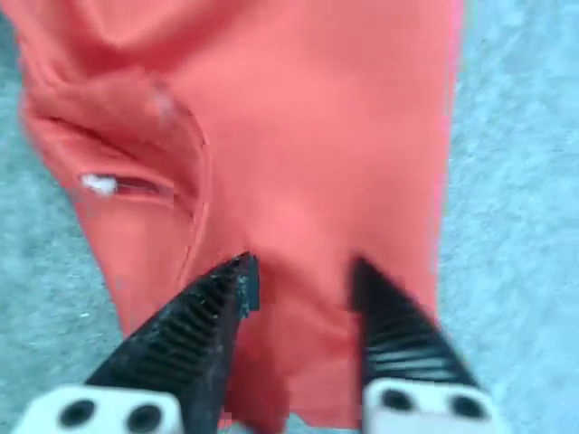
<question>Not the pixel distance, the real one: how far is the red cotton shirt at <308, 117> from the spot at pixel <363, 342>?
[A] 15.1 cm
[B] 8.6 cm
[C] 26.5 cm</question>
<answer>[B] 8.6 cm</answer>
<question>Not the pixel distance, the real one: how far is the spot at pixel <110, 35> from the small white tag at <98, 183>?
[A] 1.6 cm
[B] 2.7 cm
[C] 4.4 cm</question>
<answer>[C] 4.4 cm</answer>
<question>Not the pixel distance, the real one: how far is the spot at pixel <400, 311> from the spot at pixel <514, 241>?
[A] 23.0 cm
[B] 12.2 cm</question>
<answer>[B] 12.2 cm</answer>
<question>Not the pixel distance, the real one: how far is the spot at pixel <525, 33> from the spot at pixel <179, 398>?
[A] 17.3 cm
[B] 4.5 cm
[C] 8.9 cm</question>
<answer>[A] 17.3 cm</answer>
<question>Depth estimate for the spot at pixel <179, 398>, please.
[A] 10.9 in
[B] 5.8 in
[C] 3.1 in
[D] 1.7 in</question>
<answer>[C] 3.1 in</answer>
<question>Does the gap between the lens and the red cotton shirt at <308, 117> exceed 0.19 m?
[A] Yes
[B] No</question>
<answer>[B] No</answer>
